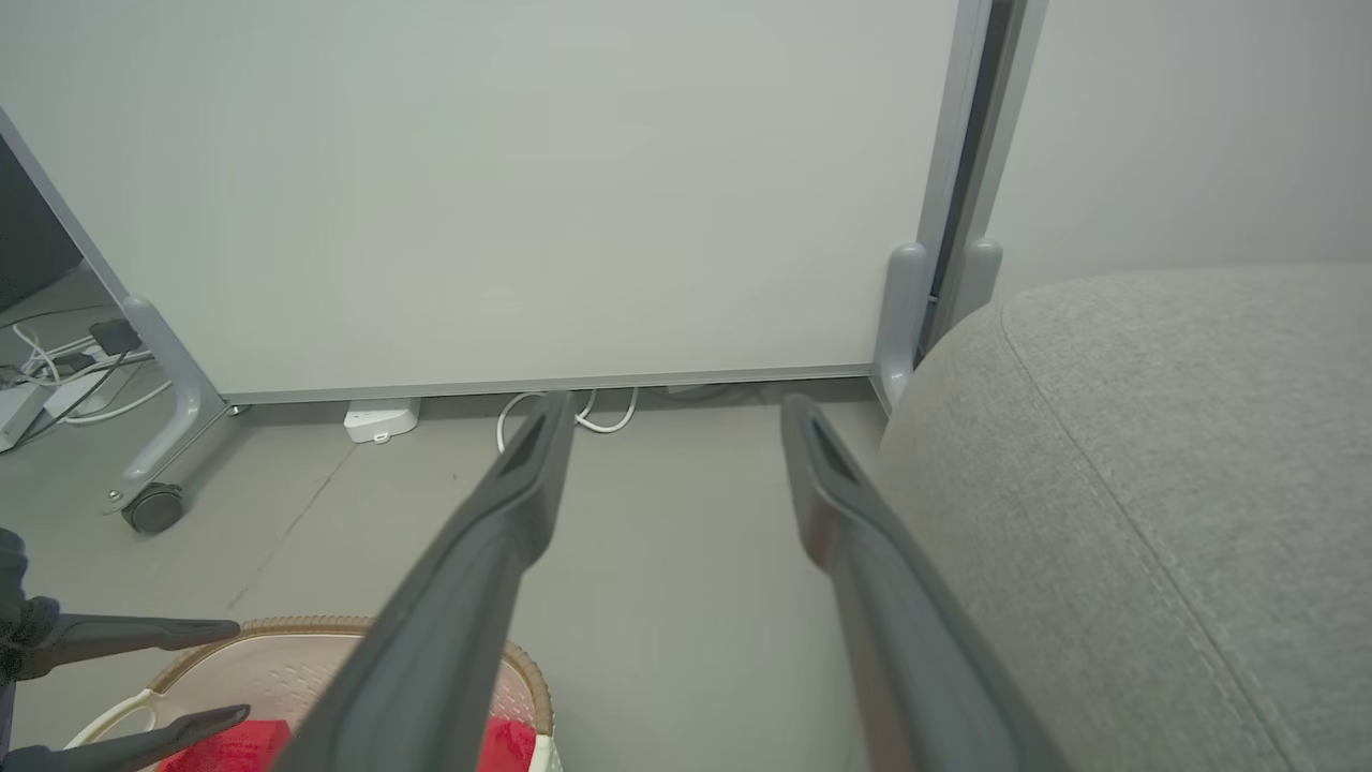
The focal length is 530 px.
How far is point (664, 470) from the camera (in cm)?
67.1
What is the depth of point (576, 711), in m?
0.455
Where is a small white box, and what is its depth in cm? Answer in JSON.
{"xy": [378, 419], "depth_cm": 75.0}
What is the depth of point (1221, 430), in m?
0.184
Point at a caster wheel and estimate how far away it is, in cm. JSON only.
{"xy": [154, 510], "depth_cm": 64.0}
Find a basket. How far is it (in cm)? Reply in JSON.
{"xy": [269, 668], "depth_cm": 38.6}
